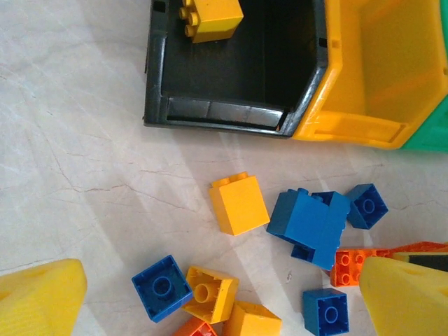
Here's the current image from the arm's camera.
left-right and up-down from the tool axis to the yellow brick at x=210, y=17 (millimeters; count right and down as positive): -8, -85
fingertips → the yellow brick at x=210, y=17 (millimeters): 197
